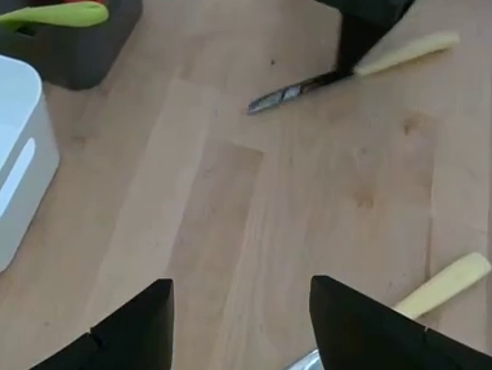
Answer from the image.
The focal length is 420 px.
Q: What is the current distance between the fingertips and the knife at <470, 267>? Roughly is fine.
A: Around 27 centimeters to the knife at <470, 267>.
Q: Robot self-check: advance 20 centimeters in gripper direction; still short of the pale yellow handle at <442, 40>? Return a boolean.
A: True
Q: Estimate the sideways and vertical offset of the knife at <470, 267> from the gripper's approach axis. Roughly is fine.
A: Move the gripper 19 centimeters to the right and 8 centimeters down.
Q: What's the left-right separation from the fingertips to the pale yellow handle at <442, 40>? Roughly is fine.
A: 21 centimeters to the right, roughly.
